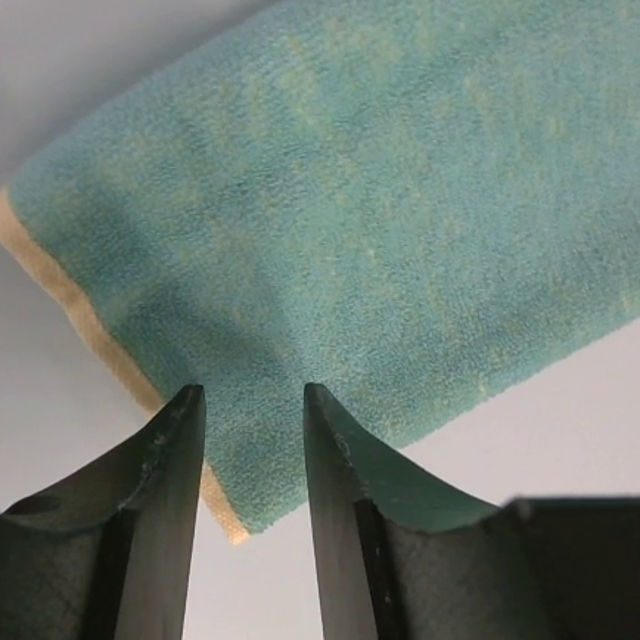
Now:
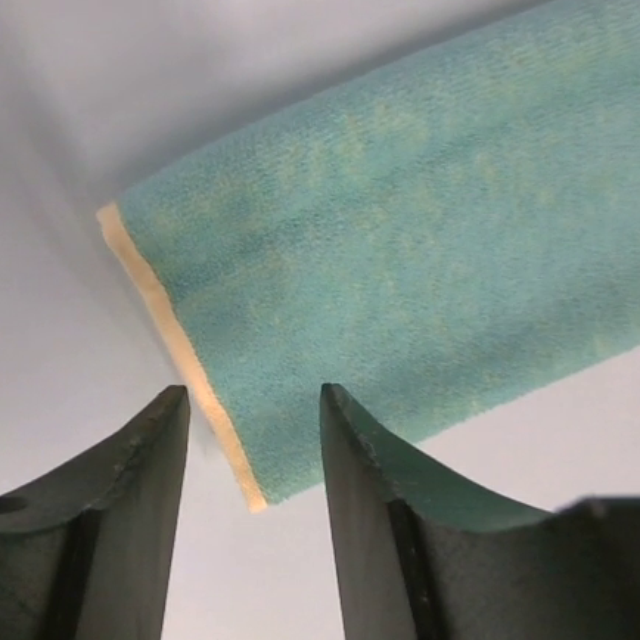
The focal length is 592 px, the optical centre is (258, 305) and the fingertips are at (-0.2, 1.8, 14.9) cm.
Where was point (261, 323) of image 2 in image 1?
[217, 319]
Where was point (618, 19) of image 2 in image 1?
out of view
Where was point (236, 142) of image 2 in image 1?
[148, 87]
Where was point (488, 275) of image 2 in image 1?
[490, 229]
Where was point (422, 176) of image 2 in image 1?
[397, 112]
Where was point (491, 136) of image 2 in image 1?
[482, 50]
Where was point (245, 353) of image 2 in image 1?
[204, 360]
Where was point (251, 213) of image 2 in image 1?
[180, 179]
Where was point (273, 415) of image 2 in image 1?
[245, 428]
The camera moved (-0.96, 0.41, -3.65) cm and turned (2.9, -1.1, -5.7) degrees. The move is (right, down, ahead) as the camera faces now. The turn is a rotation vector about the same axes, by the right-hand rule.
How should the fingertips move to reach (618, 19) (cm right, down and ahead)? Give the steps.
Match in image 1: out of view, so can't triangulate
Estimated depth ~ 16.1 cm
Right of the camera ~ 9.7 cm
Down from the camera ~ -7.6 cm
From the fingertips = (right, down, depth) - fingertips = (9.7, -7.6, 16.1) - (-0.2, 1.8, 14.9) = (9.9, -9.4, 1.2) cm
Between the fingers? no
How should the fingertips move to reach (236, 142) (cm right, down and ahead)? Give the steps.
Match in image 1: (148, 87)
Lens distortion: small
With the camera's turn undone = (148, 87) rotated by (-2.9, 1.1, 5.7) degrees = (182, 112)
Parallax in x = 182 - 236 = -54 px
Pixels from centre = 182 - 258 = -76 px
Depth = (focal length * move right - pixels from centre * move ahead) / parallax = (592 * (-0.96) - (-76) * (-3.65)) / (-54) = (-568.32 - 277.4) / (-54) = -845.72 / (-54) = 15.7 cm
Right of the camera = (x - centre x) * depth / focal length = (236 - 258) * 15.7 / 592 = -0.6 cm
Down from the camera = (y - centre y) * depth / focal length = (142 - 305) * 15.7 / 592 = -4.3 cm
From the fingertips = (right, down, depth) - fingertips = (-0.6, -4.3, 15.7) - (-0.2, 1.8, 14.9) = (-0.4, -6.1, 0.8) cm
Between the fingers? no
